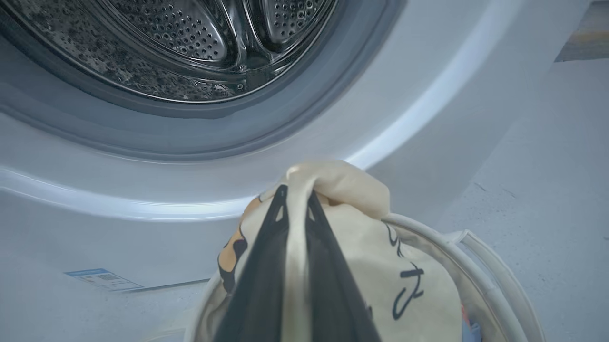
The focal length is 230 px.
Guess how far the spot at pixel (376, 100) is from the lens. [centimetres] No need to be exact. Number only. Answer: 20
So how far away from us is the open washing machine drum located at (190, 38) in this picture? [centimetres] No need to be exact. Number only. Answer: 44
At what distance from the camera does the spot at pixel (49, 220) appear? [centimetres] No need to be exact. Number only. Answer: 23
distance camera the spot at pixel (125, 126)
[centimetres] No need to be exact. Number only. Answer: 19
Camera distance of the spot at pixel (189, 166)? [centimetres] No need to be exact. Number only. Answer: 23
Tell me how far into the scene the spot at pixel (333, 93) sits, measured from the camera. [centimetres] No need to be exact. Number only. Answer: 18
